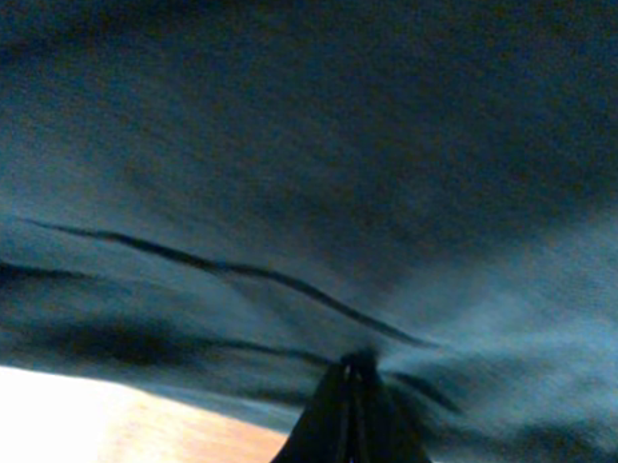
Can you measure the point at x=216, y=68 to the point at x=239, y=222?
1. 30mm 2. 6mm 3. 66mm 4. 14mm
1
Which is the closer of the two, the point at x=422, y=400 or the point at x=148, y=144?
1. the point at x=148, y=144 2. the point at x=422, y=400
1
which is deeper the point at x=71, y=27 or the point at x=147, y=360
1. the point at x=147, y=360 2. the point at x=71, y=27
1
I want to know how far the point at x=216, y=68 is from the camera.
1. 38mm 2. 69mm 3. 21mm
2
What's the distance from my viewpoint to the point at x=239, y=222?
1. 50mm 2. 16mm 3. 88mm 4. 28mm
3
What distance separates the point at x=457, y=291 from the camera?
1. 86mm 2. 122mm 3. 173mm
1
